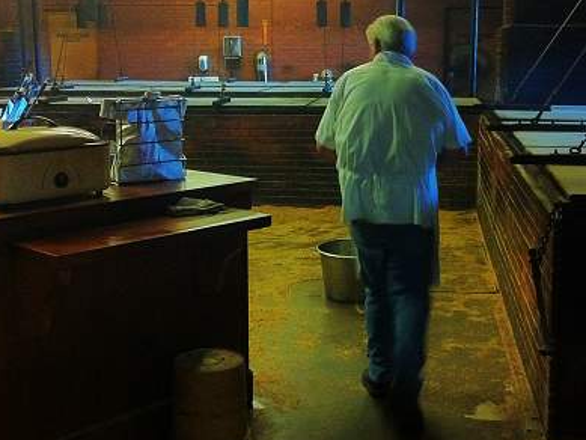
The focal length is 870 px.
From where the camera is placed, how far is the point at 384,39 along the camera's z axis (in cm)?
379

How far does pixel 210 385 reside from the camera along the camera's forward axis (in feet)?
10.9

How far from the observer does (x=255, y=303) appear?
17.9 ft

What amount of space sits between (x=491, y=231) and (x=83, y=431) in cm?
384

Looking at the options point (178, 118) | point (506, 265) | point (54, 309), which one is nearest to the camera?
point (54, 309)

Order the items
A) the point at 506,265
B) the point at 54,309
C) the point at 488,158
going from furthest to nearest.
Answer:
the point at 488,158 → the point at 506,265 → the point at 54,309

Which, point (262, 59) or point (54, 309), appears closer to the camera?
point (54, 309)

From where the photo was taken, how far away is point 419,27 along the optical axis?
40.4 feet

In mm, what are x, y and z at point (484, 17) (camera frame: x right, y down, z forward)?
(2611, -2765, 11744)

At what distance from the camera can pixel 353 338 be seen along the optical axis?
481 cm

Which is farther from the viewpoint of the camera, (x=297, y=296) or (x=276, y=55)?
(x=276, y=55)

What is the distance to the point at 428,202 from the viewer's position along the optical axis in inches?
144

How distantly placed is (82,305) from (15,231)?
400 mm

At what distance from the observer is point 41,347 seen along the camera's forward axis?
3.13 m

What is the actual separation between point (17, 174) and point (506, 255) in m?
3.15

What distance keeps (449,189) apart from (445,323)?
3456 millimetres

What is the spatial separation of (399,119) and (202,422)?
4.77ft

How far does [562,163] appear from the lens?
415 centimetres

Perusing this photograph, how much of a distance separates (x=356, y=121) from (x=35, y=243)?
1457 millimetres

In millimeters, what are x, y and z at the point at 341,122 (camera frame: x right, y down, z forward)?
(213, -428, 3826)

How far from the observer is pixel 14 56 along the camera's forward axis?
35.1 feet

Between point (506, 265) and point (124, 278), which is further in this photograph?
point (506, 265)

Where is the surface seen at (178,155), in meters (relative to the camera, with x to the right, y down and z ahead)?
(-0.49, -0.27, 3.74)
